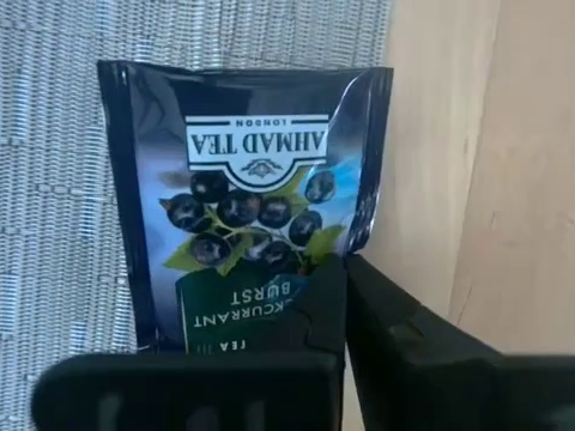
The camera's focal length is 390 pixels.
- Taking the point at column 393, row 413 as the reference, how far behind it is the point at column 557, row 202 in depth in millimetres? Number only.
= 34
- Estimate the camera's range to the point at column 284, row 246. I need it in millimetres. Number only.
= 94
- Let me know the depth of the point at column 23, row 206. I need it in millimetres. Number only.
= 96
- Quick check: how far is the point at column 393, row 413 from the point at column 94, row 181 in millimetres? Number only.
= 82
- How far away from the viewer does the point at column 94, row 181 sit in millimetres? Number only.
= 94
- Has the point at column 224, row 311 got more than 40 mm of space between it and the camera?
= yep
